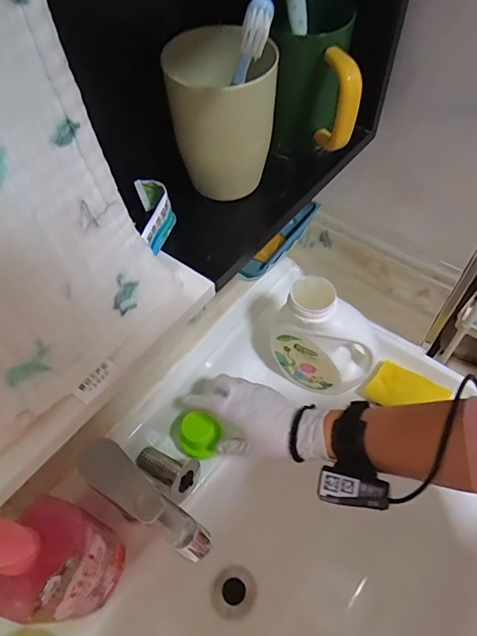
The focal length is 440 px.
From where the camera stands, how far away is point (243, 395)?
52.5 cm

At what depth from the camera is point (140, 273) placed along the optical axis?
0.305m

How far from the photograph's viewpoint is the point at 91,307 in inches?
11.18

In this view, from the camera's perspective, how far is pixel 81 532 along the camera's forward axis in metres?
0.418

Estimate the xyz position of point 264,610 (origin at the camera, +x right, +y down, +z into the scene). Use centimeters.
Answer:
(3.7, 42.6, 63.8)

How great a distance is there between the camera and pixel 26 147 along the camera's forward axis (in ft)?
0.733

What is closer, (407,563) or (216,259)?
(216,259)

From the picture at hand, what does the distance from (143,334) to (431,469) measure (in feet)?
1.041

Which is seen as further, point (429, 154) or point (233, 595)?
point (233, 595)

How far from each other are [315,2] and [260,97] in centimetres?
13.4

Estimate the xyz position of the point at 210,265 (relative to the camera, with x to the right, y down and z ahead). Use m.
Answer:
(-0.026, -0.049, 0.408)

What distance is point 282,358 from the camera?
62.9 centimetres

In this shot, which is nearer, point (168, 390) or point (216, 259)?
point (216, 259)

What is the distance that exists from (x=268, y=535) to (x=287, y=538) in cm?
2.8

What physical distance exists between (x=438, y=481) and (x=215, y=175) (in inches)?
14.12

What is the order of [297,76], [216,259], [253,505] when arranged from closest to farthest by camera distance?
[297,76] < [216,259] < [253,505]

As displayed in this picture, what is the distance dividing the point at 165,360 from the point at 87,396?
34.3 cm

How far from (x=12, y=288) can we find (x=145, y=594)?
529 mm

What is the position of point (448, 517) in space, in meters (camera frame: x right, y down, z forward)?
(0.271, 0.258, 0.566)

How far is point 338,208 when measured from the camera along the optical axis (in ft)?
1.886

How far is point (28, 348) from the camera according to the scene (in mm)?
266

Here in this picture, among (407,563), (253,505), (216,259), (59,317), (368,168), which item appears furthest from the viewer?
(253,505)

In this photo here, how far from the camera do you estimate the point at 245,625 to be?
0.628 metres
